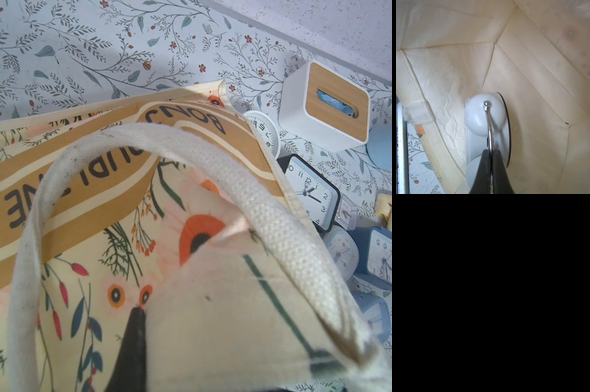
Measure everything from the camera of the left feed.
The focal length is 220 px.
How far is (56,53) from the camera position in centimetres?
31.8

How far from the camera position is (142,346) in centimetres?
6.8

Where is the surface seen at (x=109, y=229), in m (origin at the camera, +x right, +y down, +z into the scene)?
(-0.072, 0.026, 0.171)

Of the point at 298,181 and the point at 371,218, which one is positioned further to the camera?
the point at 371,218

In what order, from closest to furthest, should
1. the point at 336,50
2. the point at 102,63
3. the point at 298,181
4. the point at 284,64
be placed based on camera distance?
1. the point at 102,63
2. the point at 298,181
3. the point at 284,64
4. the point at 336,50

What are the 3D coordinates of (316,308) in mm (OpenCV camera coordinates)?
(35, 32, 75)

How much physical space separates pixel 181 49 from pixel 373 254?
21.92 inches

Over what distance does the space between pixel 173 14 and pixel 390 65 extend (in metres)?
0.627

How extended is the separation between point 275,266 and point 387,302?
0.686 m

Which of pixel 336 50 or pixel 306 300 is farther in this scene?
pixel 336 50

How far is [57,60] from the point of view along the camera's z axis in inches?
12.50

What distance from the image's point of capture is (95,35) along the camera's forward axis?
1.153 feet

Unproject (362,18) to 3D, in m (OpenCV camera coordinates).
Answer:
(0.360, -0.372, 0.575)

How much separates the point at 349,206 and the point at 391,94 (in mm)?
351

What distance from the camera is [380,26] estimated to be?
1.969 ft

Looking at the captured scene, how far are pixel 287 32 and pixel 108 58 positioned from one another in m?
0.452

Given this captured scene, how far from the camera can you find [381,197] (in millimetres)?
623

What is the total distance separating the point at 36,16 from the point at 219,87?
1.083 feet

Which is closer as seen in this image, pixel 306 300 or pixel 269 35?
pixel 306 300

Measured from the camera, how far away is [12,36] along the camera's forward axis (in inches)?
11.42

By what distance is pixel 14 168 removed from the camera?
0.205m

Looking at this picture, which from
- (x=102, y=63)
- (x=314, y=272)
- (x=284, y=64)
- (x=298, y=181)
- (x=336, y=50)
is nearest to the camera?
(x=314, y=272)

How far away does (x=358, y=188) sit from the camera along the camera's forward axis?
0.606 m
